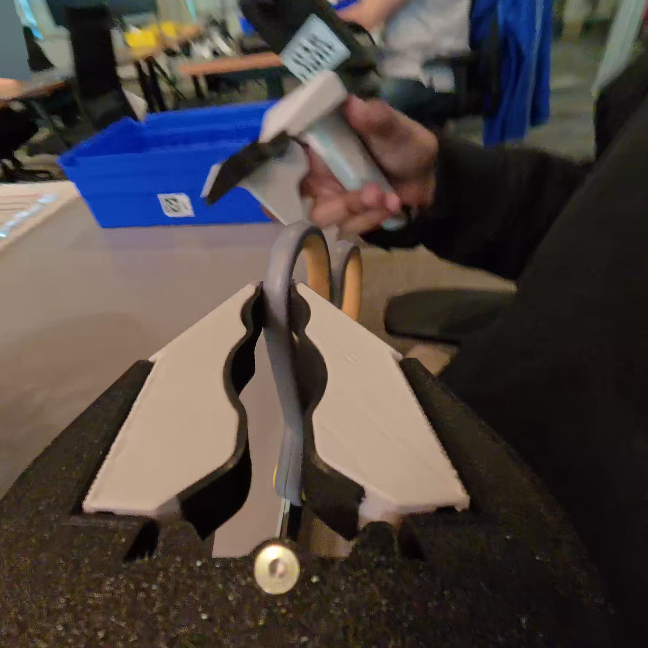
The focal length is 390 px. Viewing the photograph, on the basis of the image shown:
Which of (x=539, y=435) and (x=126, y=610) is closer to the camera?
(x=126, y=610)

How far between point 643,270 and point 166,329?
340 mm

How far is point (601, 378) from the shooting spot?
0.19 m

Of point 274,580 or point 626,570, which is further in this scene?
point 626,570

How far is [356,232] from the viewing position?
290 millimetres

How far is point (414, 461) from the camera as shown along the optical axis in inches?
2.89

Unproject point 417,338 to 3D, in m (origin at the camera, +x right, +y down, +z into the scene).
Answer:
(0.099, 0.016, 0.441)

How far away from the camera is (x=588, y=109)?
119.89 inches

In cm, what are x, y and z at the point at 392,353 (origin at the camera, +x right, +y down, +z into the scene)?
(1.6, 0.7, 10.1)

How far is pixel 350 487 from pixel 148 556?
3.4 centimetres

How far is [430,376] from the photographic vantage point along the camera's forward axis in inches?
3.73

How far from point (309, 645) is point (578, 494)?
180 mm

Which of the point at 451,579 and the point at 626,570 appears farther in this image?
the point at 626,570

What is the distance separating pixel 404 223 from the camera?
0.978 ft

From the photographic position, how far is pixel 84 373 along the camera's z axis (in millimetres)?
319

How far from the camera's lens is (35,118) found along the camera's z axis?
7.578 ft

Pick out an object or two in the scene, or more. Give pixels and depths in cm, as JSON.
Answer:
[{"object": "blue bin", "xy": [162, 166], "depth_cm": 45.9}, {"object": "grey table", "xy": [57, 321], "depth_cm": 37.7}]

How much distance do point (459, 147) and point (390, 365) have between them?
26.1 centimetres
